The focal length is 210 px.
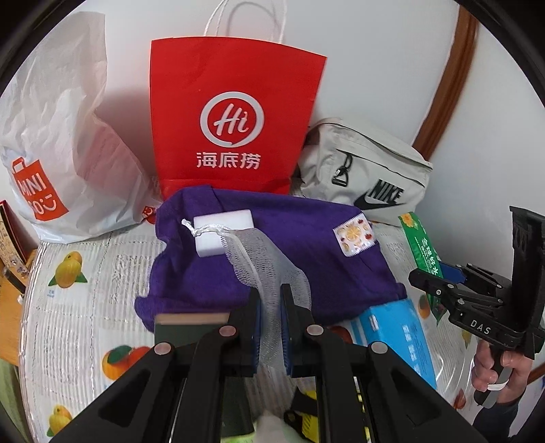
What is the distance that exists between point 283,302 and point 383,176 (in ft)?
1.220

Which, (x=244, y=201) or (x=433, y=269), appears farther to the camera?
(x=244, y=201)

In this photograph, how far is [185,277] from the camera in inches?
9.94

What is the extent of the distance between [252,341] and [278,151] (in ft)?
0.928

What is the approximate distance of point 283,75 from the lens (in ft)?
0.682

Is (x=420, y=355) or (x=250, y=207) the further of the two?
(x=250, y=207)

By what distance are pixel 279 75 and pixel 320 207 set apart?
0.238 metres

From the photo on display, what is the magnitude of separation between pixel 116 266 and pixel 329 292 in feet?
1.023

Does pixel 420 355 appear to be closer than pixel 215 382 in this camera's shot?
No

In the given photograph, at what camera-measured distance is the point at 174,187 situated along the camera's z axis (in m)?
0.313

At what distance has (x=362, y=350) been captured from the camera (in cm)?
6.6

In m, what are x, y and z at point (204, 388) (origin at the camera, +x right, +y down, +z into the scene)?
(-0.018, 0.043, 0.046)

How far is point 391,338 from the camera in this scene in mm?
200

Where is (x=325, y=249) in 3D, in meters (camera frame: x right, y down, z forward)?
(0.094, 0.021, 0.341)

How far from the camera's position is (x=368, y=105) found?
15.60 inches

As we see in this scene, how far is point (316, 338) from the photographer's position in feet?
0.226

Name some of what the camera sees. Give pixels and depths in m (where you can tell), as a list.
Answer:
- dark box (191, 328): 0.166 m
- purple cloth (300, 245): 0.334 m
- bed (78, 317)
- mesh pouch (269, 269)
- white sponge (209, 243): 0.259 m
- red bag (235, 112): 0.238 m

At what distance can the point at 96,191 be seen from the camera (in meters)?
0.191
